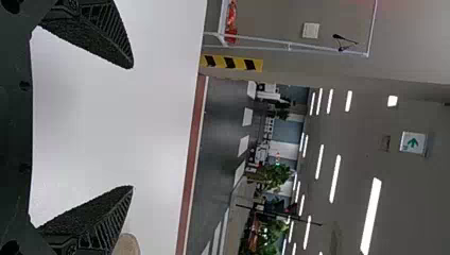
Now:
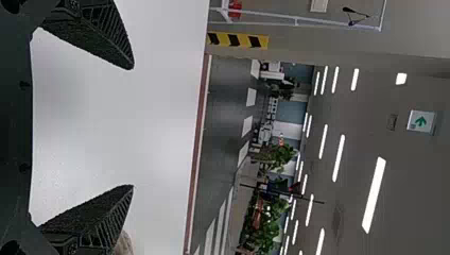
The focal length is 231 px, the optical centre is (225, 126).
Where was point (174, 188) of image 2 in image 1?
[165, 209]
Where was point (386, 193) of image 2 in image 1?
[383, 215]
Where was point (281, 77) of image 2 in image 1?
[277, 97]
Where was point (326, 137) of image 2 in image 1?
[322, 157]
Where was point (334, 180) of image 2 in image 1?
[331, 201]
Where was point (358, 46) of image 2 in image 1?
[348, 70]
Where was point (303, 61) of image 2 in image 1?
[297, 84]
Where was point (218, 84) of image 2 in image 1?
[214, 104]
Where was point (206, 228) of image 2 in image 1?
[201, 251]
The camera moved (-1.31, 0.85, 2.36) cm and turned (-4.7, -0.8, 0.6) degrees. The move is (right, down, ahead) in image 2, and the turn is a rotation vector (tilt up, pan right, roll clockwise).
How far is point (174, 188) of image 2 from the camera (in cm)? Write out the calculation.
In image 1: (165, 209)
Lens distortion: small
With the camera's turn undone = (165, 209) rotated by (4.7, 0.8, -0.6) degrees = (171, 189)
Shift in x = 171 - 174 = -3 px, too small to triangulate
Estimated depth ≈ 49.9 cm
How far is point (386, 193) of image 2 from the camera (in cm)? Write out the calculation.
In image 1: (383, 215)
Lens distortion: small
With the camera's turn undone = (383, 215) rotated by (4.7, 0.8, -0.6) degrees = (384, 193)
Shift in x = 384 - 386 = -2 px, too small to triangulate
Estimated depth ≈ 330.6 cm
